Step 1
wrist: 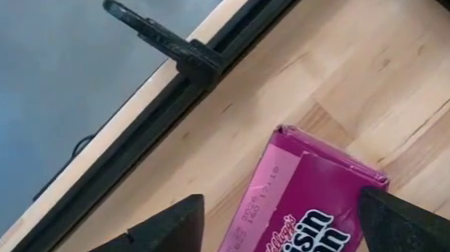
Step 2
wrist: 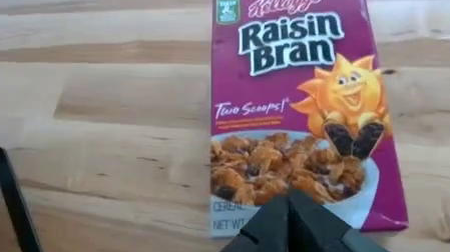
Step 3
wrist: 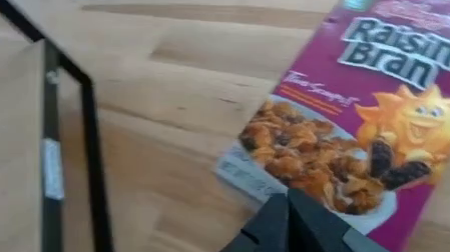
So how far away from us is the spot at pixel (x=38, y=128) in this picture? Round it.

approximately 7in

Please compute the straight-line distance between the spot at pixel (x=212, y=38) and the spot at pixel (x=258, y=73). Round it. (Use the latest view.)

approximately 2in

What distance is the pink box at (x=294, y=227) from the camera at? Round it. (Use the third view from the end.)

approximately 4in

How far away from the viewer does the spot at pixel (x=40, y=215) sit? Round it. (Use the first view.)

approximately 11in

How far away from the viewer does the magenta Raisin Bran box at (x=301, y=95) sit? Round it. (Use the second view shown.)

approximately 5in

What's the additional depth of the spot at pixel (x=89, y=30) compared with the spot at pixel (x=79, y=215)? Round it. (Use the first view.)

approximately 37in

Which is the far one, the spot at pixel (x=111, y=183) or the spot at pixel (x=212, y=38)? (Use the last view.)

the spot at pixel (x=212, y=38)

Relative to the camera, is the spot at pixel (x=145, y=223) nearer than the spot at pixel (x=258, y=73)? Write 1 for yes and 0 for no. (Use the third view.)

1

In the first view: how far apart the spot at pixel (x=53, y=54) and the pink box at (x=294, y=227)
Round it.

approximately 53in

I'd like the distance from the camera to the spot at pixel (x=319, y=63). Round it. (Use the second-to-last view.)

approximately 5in

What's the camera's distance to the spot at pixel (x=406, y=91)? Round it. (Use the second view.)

approximately 6in

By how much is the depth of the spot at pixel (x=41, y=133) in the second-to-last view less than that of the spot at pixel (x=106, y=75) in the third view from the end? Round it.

37in

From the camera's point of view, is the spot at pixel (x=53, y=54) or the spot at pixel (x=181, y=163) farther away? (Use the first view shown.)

the spot at pixel (x=53, y=54)

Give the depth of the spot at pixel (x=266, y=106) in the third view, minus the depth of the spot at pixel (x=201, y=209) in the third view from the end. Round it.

4in

